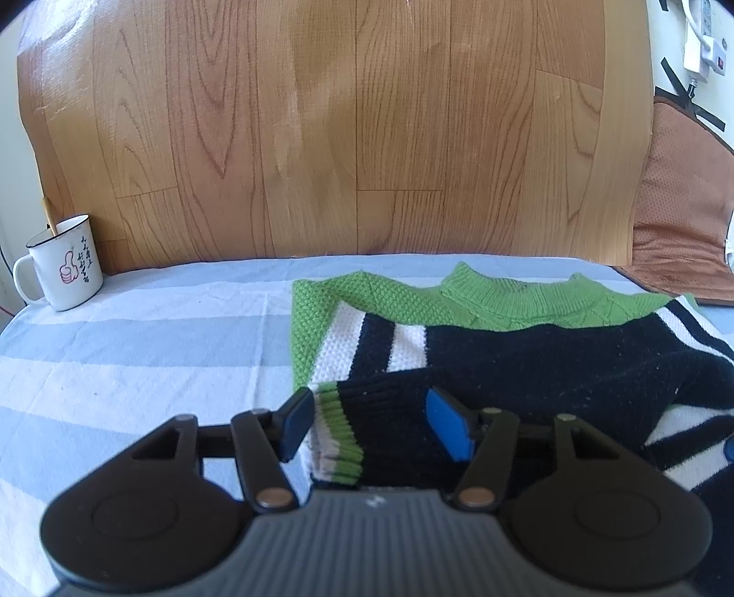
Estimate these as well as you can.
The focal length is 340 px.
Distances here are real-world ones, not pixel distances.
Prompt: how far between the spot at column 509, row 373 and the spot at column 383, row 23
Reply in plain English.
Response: The distance separating the spot at column 509, row 373 and the spot at column 383, row 23 is roughly 0.297 meters.

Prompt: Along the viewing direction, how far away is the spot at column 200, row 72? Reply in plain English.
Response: The scene depth at the spot at column 200, row 72 is 0.219 meters.

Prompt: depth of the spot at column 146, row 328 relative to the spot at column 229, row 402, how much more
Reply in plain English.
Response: Along the optical axis, the spot at column 146, row 328 is offset behind the spot at column 229, row 402 by 0.056 meters.

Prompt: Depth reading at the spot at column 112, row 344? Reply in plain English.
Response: The depth of the spot at column 112, row 344 is 0.219 meters.

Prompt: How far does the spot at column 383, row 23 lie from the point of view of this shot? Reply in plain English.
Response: From the viewpoint of this photo, the spot at column 383, row 23 is 0.219 meters away.

